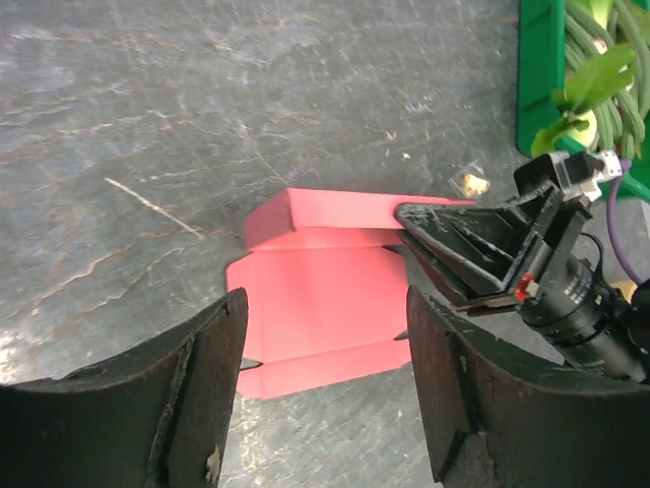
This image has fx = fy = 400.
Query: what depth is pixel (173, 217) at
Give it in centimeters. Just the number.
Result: 26.5
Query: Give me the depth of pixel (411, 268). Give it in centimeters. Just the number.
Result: 36.4
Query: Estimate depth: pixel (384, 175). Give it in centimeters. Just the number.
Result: 36.5
